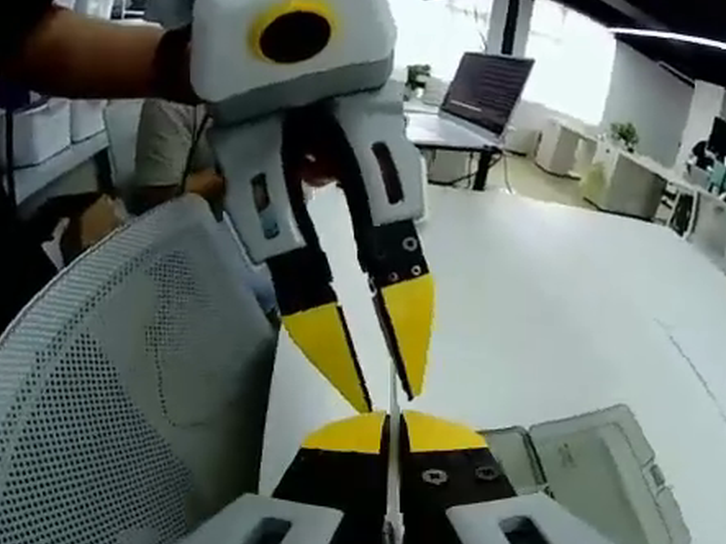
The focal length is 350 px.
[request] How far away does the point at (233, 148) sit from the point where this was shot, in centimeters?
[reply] The depth is 12.6 centimeters.
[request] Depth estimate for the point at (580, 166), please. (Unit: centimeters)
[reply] 385.6 centimeters from the camera.
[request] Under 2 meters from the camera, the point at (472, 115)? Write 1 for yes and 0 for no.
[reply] 1
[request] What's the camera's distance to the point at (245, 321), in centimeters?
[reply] Somewhere near 30.3 centimeters.
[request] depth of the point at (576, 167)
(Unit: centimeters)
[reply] About 394.1 centimeters.
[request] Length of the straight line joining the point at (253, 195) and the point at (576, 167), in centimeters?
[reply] That's roughly 501.8 centimeters.
